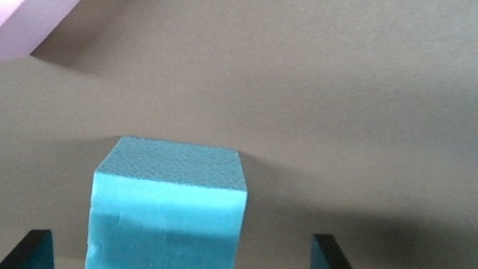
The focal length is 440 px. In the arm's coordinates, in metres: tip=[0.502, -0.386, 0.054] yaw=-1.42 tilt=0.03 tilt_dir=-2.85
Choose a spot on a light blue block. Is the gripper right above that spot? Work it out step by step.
Light blue block: pixel (166, 250)
Going straight down, the gripper lands at: (183, 247)
Error right in the picture ≈ -0.007 m
Error up in the picture ≈ -0.002 m
Picture right, in the arm's axes = (cos(yaw), sin(yaw)) = (cos(-1.42), sin(-1.42)) = (0.150, -0.989)
Picture up, in the arm's axes = (-sin(yaw), cos(yaw)) = (0.989, 0.150)
Move = error right × picture right + error up × picture up = -0.007 × (0.150, -0.989) + (-0.002) × (0.989, 0.150) = (-0.003, 0.007) m
Target = tip + move = (0.502, -0.386) + (-0.003, 0.007) = (0.499, -0.379) m
Length of the move = √((-0.003)² + 0.007²) = 0.008 m
Lined up (within 0.02 m)? 0.008 < 0.02, so yes
